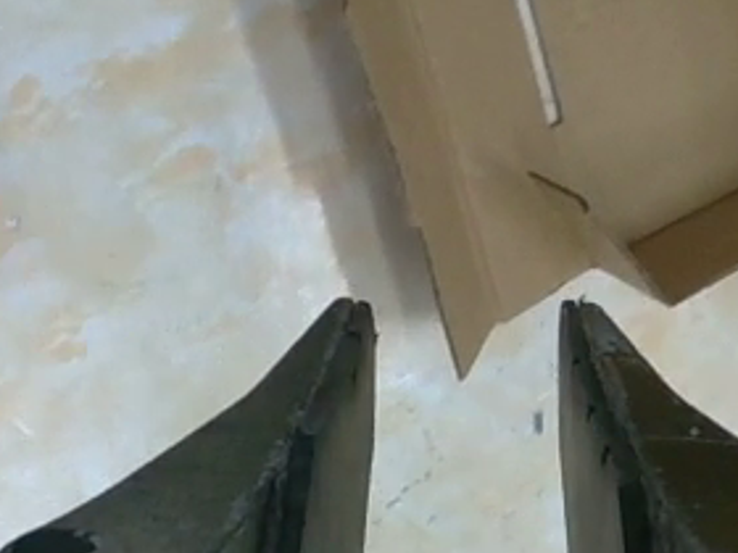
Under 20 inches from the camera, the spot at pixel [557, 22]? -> Yes
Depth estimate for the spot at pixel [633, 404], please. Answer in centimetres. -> 10.5 centimetres
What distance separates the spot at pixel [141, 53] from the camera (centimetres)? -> 23.7 centimetres
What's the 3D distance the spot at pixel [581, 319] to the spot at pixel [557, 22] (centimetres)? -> 15.6 centimetres
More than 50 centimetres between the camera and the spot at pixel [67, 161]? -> No
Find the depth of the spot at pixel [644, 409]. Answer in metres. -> 0.104 metres
